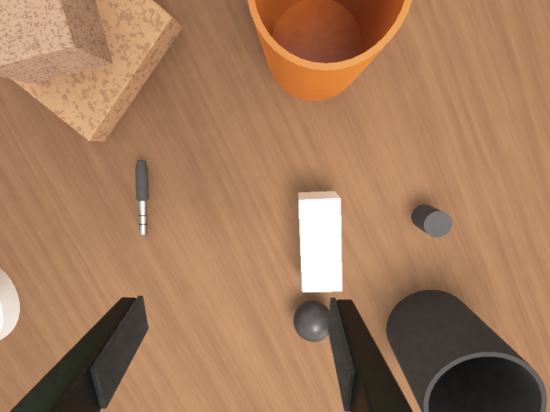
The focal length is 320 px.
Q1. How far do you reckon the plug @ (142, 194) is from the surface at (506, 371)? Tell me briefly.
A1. approx 29.6 cm

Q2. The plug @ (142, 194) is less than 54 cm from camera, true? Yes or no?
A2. Yes

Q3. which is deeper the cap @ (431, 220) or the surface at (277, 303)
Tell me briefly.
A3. My answer is the surface at (277, 303).

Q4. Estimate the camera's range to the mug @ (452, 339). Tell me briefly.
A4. I'd estimate 20.1 cm.

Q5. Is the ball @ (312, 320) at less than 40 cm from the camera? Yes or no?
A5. Yes

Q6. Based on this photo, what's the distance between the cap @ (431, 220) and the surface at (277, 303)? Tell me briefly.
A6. About 14.0 cm apart.

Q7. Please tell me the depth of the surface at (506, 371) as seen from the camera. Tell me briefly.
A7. 21.9 cm, roughly.

